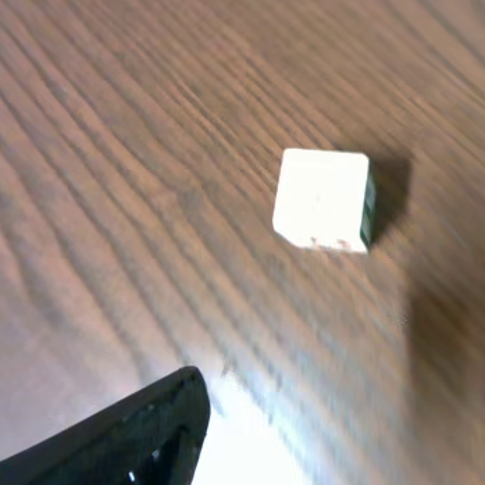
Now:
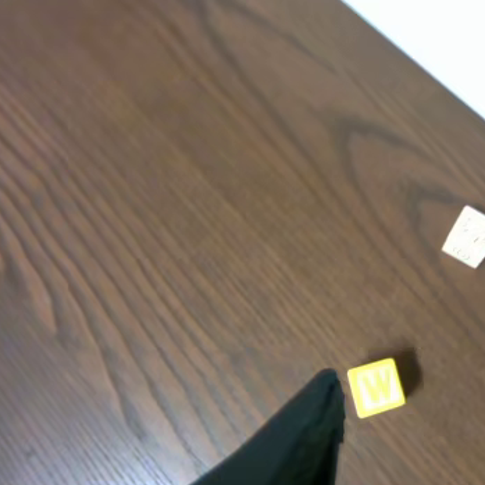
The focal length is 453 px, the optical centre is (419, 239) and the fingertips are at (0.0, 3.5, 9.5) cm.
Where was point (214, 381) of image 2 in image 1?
[157, 233]
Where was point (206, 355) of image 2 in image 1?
[142, 195]
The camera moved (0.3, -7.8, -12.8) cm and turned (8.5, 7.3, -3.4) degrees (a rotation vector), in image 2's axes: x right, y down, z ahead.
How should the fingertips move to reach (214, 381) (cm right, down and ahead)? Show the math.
Match in image 1: (157, 233)
Lens distortion: small
Corrected for the turn = (157, 233) rotated by (-8.5, -7.3, 3.4) degrees = (70, 284)
Shift in x = 70 - 214 = -144 px
Pixels from centre = 70 - 419 = -349 px
Depth = (focal length · move right - pixels from centre · move ahead) / shift = (453 · 0.3 - (-349) · (-12.8)) / (-144) = (135.9 - 4467.2) / (-144) = -4331.3 / (-144) = 30.1 cm
Right of the camera = (x - centre x) · depth / focal length = (214 - 419) · 30.1 / 453 = -13.6 cm
Down from the camera = (y - centre y) · depth / focal length = (381 - 239) · 30.1 / 453 = 9.4 cm
Offset = (right, down, depth) - fingertips = (-13.6, 9.4, 30.1) - (0.0, 3.5, 9.5) = (-13.6, 5.9, 20.6) cm
Between the fingers? no
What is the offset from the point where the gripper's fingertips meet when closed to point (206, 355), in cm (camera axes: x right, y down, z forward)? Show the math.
Match in image 1: (142, 195)
Lens distortion: small
Corrected for the turn = (142, 195) rotated by (-8.5, -7.3, 3.4) degrees = (59, 242)
Shift in x = 59 - 206 = -147 px
Pixels from centre = 59 - 419 = -360 px
Depth = (focal length · move right - pixels from centre · move ahead) / shift = (453 · 0.3 - (-360) · (-12.8)) / (-147) = (135.9 - 4608) / (-147) = -4472.1 / (-147) = 30.4 cm
Right of the camera = (x - centre x) · depth / focal length = (206 - 419) · 30.4 / 453 = -14.3 cm
Down from the camera = (y - centre y) · depth / focal length = (355 - 239) · 30.4 / 453 = 7.8 cm
Offset = (right, down, depth) - fingertips = (-14.3, 7.8, 30.4) - (0.0, 3.5, 9.5) = (-14.3, 4.3, 20.9) cm
Between the fingers? no
